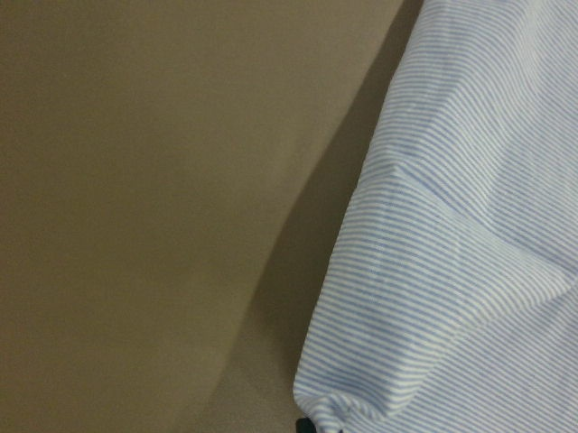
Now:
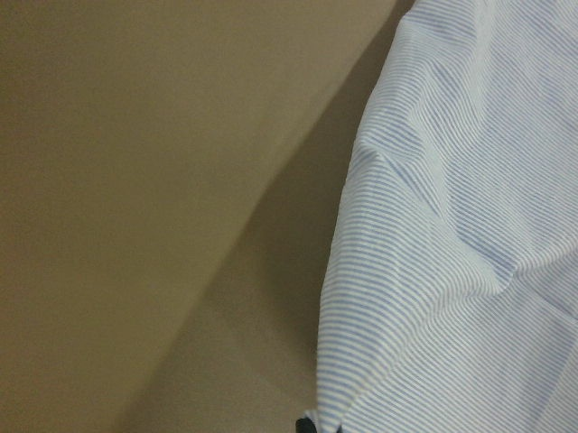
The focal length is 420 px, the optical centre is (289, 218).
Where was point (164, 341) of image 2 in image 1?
[151, 364]
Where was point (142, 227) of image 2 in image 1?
[120, 224]
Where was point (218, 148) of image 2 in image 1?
[213, 125]
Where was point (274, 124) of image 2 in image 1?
[281, 95]
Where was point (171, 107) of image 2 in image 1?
[153, 74]
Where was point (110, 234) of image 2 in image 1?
[80, 233]
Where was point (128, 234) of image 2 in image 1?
[103, 232]
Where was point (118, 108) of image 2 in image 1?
[87, 75]
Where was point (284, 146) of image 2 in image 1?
[294, 122]
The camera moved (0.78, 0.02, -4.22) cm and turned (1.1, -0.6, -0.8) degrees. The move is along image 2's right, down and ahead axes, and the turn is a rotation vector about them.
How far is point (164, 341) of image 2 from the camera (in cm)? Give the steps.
In image 1: (151, 364)
Lens distortion: small
Without the rotation = (151, 364) rotated by (-1.1, 0.6, 0.8) degrees = (153, 371)
Shift in y = 371 - 341 = 30 px
Pixels from centre = 371 - 218 = 153 px
Depth = (focal length * move down - pixels from centre * move ahead) / shift = (420 * 0.02 - 153 * (-4.22)) / 30 = (8.4 - (-645.66)) / 30 = 654.06 / 30 = 21.8 cm
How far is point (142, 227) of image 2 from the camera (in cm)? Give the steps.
In image 1: (120, 224)
Lens distortion: small
Without the rotation = (120, 224) rotated by (-1.1, 0.6, 0.8) degrees = (125, 230)
Shift in x = 125 - 142 = -17 px
Pixels from centre = 125 - 289 = -164 px
Depth = (focal length * move right - pixels from centre * move ahead) / shift = (420 * 0.78 - (-164) * (-4.22)) / (-17) = (327.6 - 692.08) / (-17) = -364.48 / (-17) = 21.4 cm
